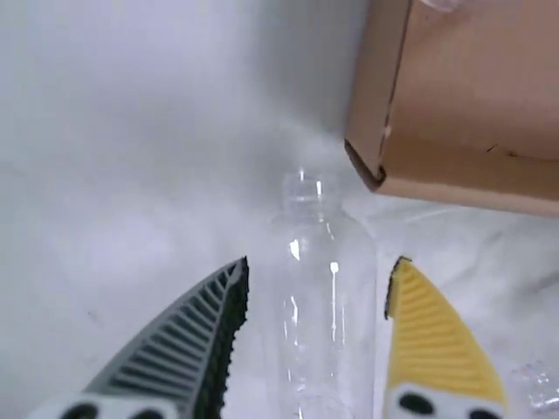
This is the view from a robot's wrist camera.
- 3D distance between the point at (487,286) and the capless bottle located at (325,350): 0.072 meters
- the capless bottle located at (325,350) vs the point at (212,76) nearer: the point at (212,76)
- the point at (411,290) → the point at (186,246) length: 0.087 meters
